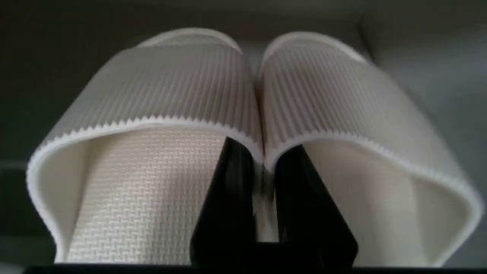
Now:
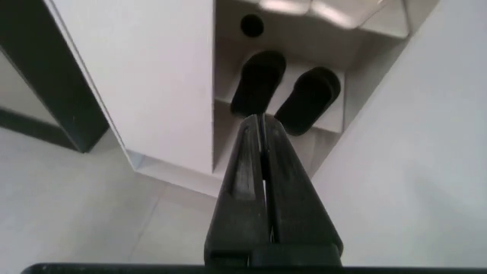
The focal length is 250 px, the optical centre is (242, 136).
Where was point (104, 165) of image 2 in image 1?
out of view
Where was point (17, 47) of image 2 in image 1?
out of view
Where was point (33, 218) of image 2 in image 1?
out of view
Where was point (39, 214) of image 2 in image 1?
out of view
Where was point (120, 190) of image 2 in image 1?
out of view
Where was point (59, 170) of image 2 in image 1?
out of view
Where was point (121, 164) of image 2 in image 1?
out of view
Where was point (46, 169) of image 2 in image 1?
out of view
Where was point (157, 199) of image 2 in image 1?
out of view
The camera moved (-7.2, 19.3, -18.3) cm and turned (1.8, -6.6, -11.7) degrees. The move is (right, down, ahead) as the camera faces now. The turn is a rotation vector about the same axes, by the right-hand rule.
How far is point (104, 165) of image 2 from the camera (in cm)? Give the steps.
Same point in image 1: out of view, so can't triangulate
Depth by eye ~ 85.5 cm
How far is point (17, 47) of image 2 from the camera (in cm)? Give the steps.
Same point in image 1: out of view, so can't triangulate
Depth by eye ~ 56.0 cm
